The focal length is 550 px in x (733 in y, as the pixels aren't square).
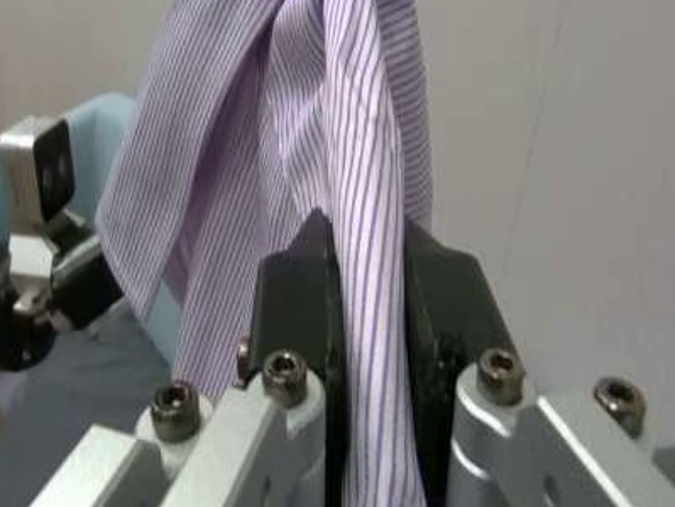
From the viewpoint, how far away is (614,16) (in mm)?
636

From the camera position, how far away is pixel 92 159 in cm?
144.5

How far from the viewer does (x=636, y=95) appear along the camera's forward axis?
24.65 inches

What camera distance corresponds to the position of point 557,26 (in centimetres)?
68.2

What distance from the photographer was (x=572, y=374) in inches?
27.72

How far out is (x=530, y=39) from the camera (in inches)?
27.78

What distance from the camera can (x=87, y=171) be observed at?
1.40 meters

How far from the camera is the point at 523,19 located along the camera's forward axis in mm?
709

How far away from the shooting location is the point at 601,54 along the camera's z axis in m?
0.65
